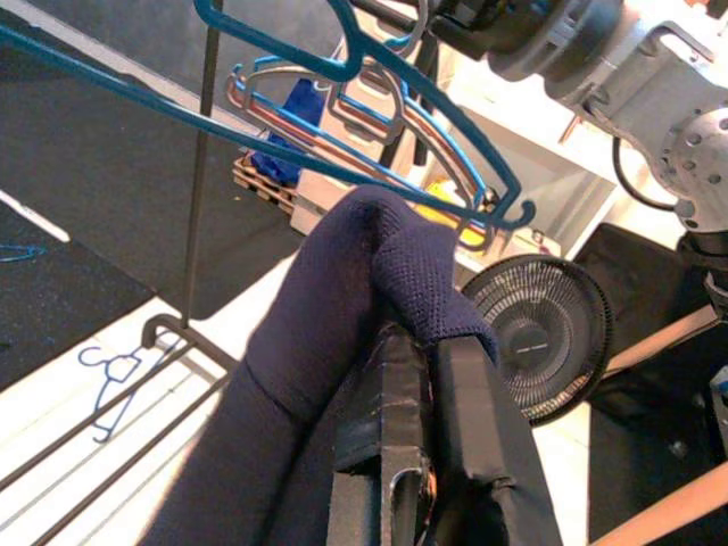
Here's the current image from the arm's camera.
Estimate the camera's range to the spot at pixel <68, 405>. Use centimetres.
85.9
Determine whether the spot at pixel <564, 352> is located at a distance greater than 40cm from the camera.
Yes
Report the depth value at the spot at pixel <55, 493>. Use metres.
0.754
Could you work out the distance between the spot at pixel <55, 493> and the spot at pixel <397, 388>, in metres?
0.915
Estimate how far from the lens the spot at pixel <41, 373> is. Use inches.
34.8
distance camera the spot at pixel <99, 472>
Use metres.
0.795
